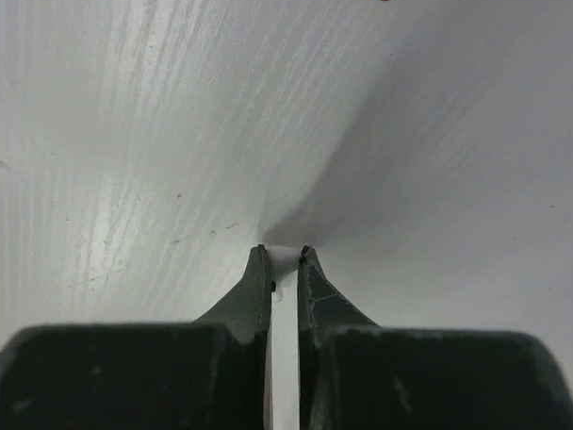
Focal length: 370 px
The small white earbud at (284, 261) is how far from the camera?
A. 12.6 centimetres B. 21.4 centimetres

A

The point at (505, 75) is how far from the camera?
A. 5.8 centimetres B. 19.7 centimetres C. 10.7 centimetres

C

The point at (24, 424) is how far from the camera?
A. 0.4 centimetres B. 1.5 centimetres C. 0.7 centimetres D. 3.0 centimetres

D

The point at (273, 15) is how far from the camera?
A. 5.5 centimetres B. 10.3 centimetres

B

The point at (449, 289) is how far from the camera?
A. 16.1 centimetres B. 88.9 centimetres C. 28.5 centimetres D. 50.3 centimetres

A

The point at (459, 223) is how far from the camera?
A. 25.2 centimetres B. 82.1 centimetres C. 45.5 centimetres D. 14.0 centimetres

D

